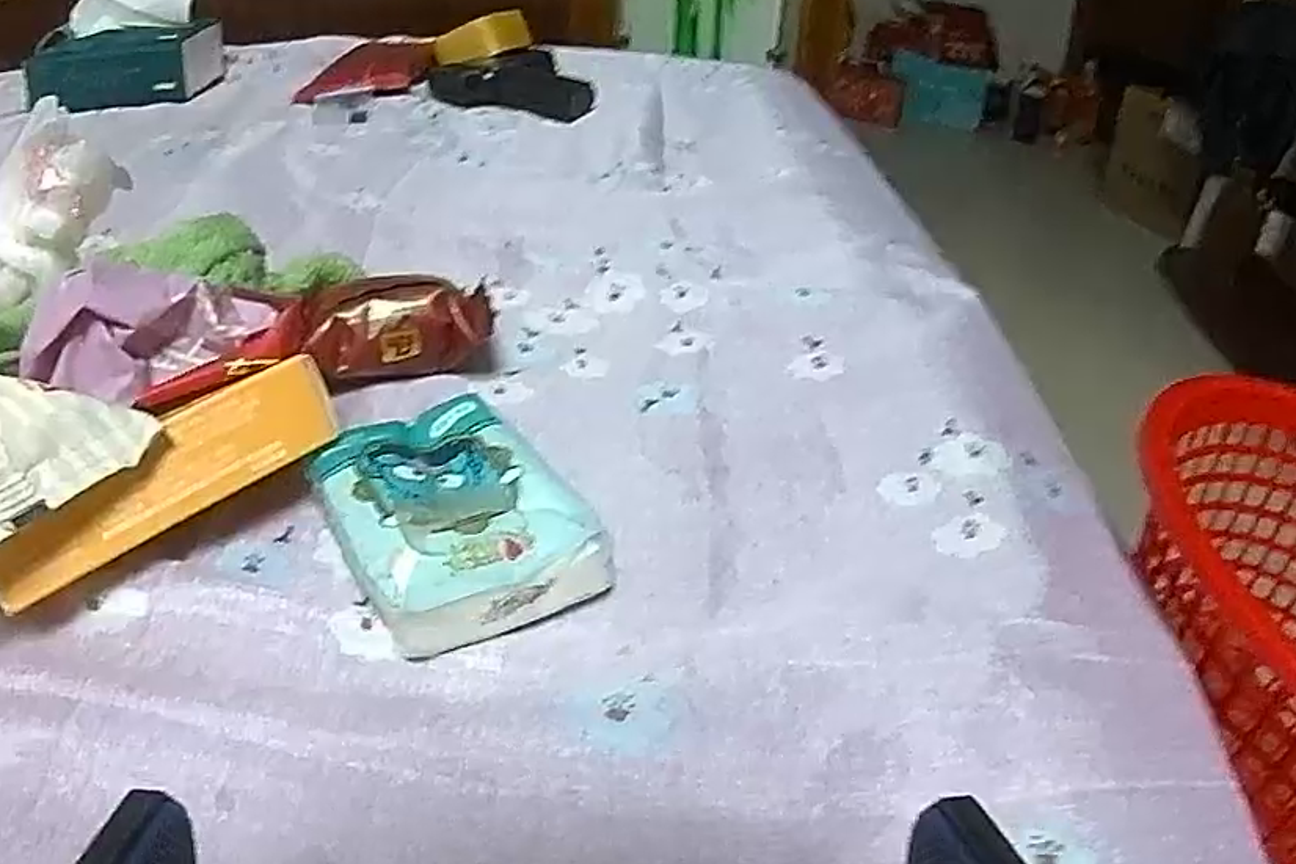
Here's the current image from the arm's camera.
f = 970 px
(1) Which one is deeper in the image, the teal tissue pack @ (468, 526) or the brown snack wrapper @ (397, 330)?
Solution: the brown snack wrapper
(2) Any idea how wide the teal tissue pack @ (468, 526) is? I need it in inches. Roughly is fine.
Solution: 2 in
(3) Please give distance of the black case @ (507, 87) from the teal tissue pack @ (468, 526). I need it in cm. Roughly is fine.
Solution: 48 cm
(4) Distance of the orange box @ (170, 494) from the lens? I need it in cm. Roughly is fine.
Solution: 22 cm
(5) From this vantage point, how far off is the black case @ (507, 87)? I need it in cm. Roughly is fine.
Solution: 60 cm
